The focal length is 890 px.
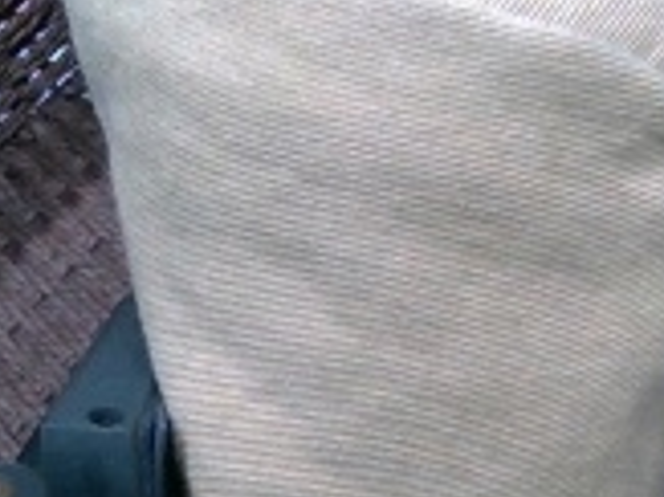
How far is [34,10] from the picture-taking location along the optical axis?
284 millimetres

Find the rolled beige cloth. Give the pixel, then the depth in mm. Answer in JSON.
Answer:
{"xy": [417, 311], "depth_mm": 71}

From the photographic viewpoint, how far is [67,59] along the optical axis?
30.4cm

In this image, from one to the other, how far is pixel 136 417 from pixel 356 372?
0.066ft

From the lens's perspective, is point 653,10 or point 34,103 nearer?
point 653,10

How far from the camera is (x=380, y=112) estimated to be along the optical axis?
0.222 feet

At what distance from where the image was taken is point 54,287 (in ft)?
0.91

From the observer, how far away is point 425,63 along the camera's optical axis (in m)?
0.07

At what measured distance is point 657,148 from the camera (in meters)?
0.07

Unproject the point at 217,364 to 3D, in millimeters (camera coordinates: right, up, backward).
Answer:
(-10, -10, -75)

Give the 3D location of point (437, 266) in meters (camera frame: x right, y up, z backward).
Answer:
(0.008, -0.002, -0.070)

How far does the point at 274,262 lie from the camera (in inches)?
2.83

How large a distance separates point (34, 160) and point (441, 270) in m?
0.26

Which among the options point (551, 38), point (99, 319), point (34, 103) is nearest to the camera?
point (551, 38)

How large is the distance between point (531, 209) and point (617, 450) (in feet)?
0.08

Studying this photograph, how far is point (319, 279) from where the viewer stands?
2.80 inches

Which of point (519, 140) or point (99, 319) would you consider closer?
point (519, 140)

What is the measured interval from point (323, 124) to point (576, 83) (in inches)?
0.75
